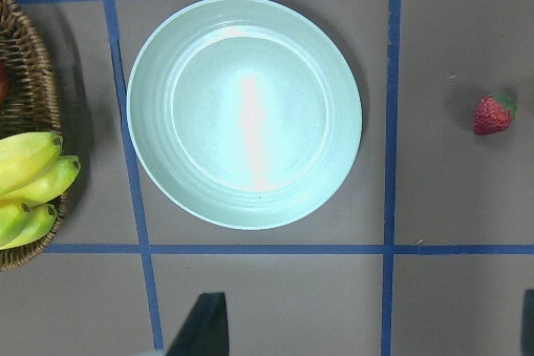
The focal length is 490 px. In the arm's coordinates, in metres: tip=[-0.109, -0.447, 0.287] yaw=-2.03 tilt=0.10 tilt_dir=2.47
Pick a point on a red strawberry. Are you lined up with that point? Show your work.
Red strawberry: pixel (494, 111)
Spot straight below the gripper: (366, 126)
Offset right in the image ≈ 0.105 m
Offset up in the image ≈ 0.017 m
Image right, in the arm's axes = (cos(yaw), sin(yaw)) = (cos(-2.03), sin(-2.03)) = (-0.443, -0.896)
Image up, in the arm's axes = (-sin(yaw), cos(yaw)) = (0.896, -0.443)
Move = offset right * image right + offset up * image up = 0.105 * (-0.443, -0.896) + 0.017 * (0.896, -0.443) = (-0.031, -0.102) m
New position = tip + move = (-0.109, -0.447) + (-0.031, -0.102) = (-0.140, -0.549) m
Distance to move = sqrt((-0.031)^2 + (-0.102)^2) = 0.107 m
Lined up (within 0.02 m)? 0.107 >= 0.02, so no
